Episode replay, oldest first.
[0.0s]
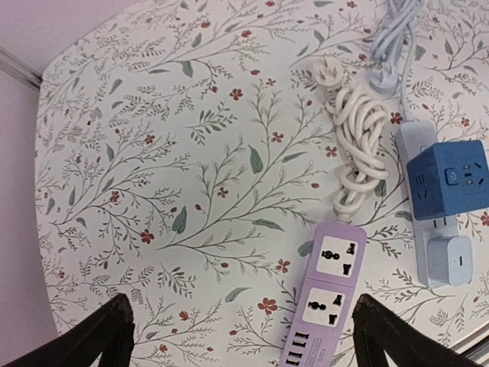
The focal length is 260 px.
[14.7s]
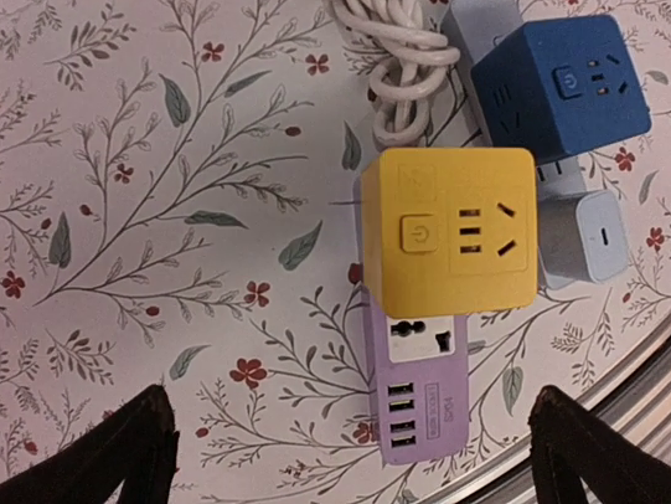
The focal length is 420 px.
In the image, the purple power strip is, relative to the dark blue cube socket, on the left.
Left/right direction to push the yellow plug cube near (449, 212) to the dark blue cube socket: right.
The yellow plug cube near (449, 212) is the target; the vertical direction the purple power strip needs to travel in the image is up.
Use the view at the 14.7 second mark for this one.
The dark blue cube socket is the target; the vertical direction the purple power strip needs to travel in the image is up.
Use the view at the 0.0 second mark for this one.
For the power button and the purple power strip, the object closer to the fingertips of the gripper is the purple power strip.
